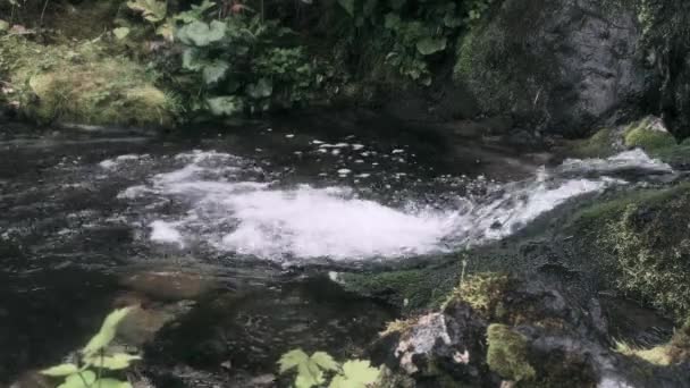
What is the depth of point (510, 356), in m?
2.24
